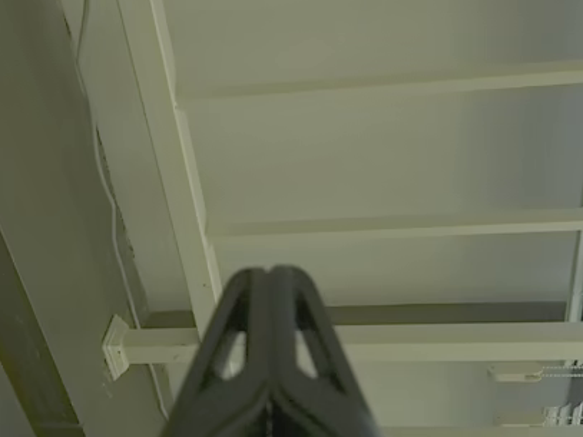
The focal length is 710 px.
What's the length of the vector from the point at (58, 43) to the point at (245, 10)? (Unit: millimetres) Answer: 258 mm
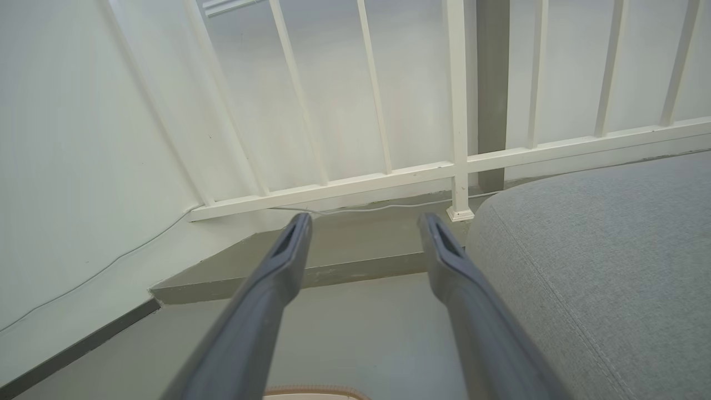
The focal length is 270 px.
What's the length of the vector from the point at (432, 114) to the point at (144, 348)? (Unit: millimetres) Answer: 1122 mm
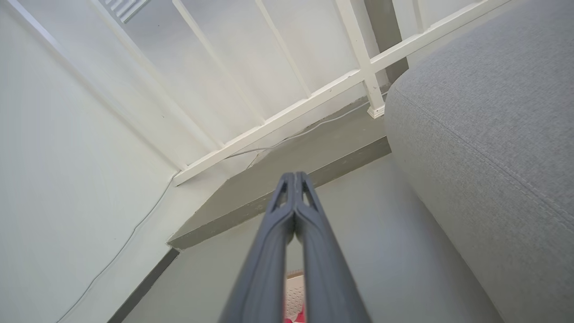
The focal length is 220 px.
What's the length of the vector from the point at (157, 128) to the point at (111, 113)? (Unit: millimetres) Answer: 151 mm
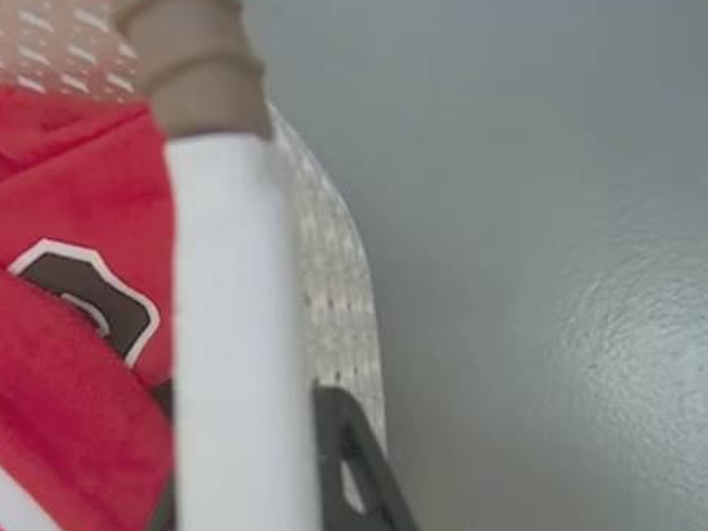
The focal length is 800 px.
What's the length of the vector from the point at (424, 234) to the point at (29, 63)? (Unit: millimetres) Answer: 113 mm
